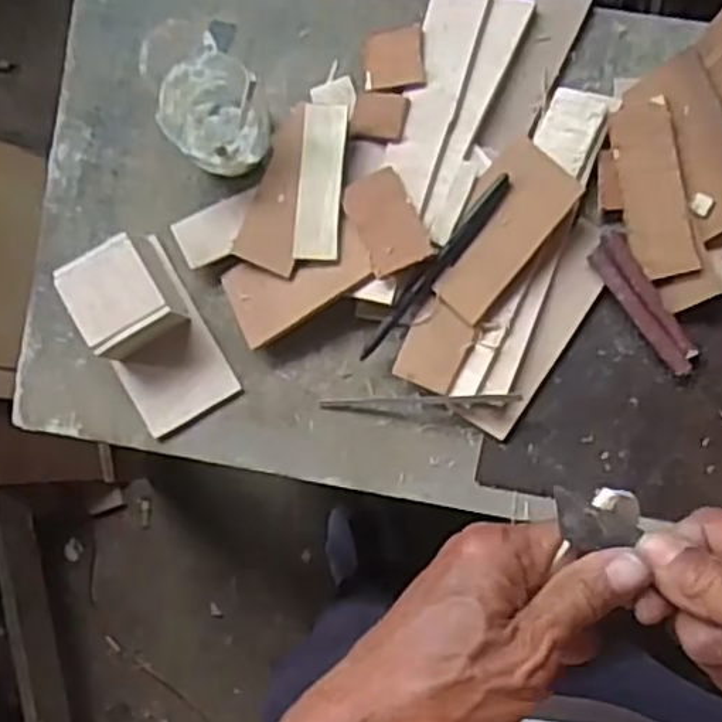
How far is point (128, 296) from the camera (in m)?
0.578
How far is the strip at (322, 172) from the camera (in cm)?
59.0
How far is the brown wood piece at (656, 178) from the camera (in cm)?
56.9
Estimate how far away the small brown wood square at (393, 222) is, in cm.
57.9
